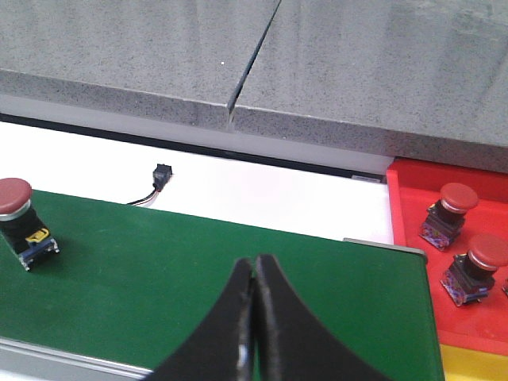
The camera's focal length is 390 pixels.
do the fingertips overshoot the small black plug when the gripper goes 20 cm forward?
Options: Yes | No
-> No
Would a person carrying the red button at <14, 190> over to the red tray at <477, 325> have to move it toward the right or the left side of the photo?
Options: right | left
-> right
quick one: does the red button move right or left to get to the small black plug?
Options: left | right
-> right
Quick one: is the small black plug closer to the lens than the red button, or farther?
Options: farther | closer
-> farther
